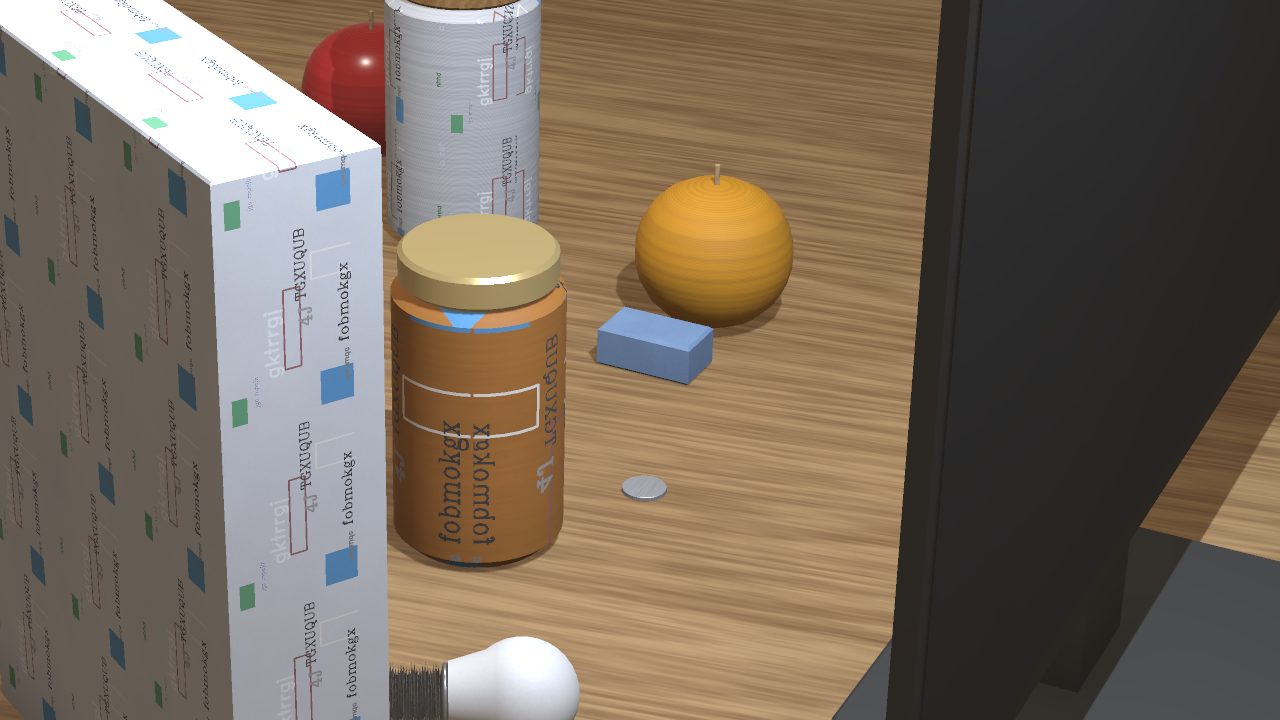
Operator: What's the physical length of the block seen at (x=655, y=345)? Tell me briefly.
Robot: Approximately 6 centimetres.
